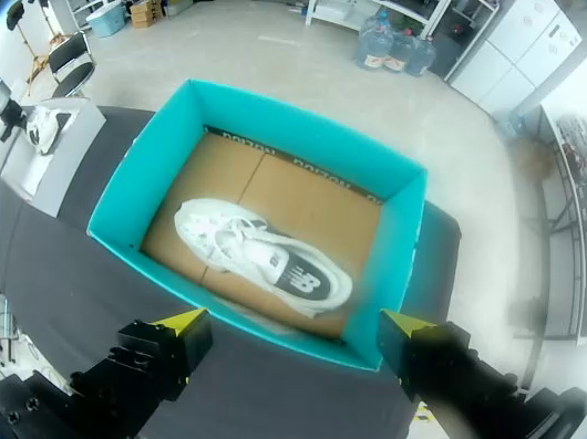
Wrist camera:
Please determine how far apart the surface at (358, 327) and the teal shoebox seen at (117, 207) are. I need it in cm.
40.0 cm.
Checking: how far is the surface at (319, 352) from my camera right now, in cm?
23.1 cm.
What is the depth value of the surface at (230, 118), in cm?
38.0 cm.
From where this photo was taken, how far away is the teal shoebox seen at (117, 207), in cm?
27.2 cm.
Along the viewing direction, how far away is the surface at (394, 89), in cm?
164.8 cm.
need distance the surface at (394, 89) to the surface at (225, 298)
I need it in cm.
204.8 cm.
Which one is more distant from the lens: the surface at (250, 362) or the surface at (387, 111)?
The surface at (387, 111).
